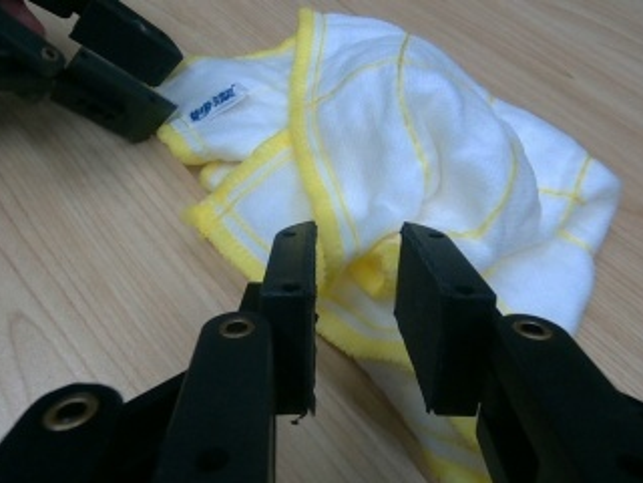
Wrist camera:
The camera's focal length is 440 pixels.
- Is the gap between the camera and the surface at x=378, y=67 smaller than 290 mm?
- yes
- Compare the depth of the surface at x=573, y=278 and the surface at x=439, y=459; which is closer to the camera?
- the surface at x=439, y=459
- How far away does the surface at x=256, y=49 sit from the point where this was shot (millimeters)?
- roughly 229 mm
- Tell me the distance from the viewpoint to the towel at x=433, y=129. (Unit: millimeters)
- roughly 132 mm
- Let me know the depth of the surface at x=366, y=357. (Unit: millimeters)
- roughly 122 mm
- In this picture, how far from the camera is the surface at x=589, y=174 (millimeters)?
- roughly 162 mm
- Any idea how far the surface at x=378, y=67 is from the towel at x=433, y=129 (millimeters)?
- roughly 30 mm
